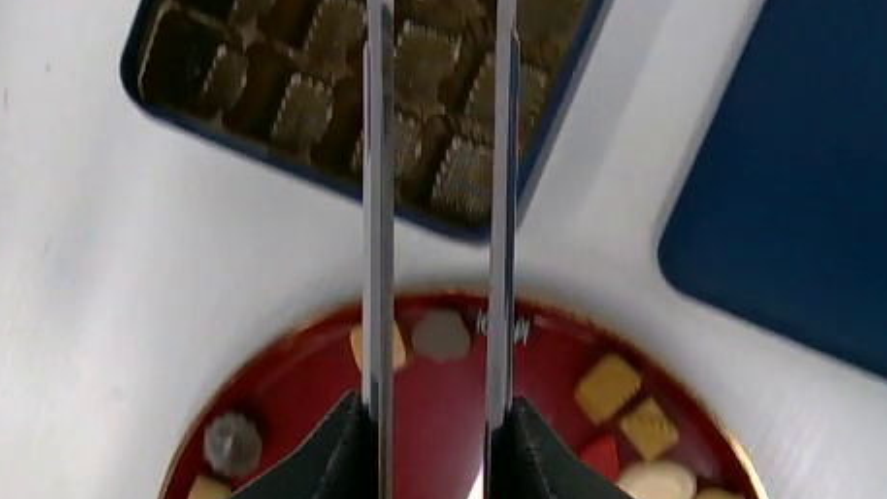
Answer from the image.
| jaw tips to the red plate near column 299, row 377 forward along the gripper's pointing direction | 13.7 centimeters |
